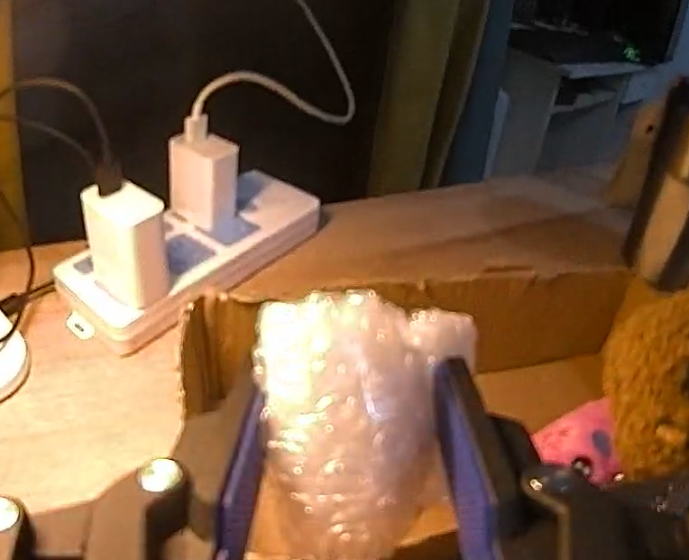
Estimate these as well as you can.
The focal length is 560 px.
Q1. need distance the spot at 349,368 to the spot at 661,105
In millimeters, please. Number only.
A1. 408

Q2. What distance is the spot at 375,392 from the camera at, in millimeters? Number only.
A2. 99

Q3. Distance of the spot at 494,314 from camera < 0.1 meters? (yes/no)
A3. No

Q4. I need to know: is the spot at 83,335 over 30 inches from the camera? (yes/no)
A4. No

